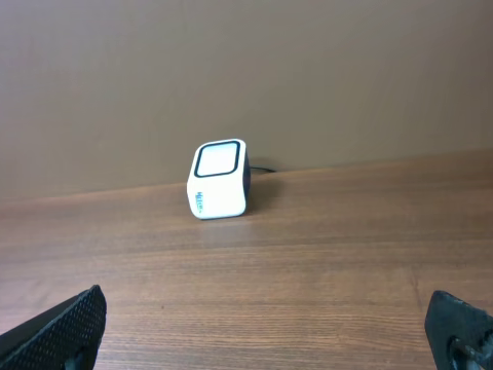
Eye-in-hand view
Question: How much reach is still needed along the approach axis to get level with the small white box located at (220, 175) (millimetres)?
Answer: approx. 397 mm

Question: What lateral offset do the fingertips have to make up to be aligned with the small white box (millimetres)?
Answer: left: 73 mm

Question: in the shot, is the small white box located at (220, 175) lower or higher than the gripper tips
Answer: higher

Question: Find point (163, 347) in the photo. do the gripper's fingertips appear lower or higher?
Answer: higher

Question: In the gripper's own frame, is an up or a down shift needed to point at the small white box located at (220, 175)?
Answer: down

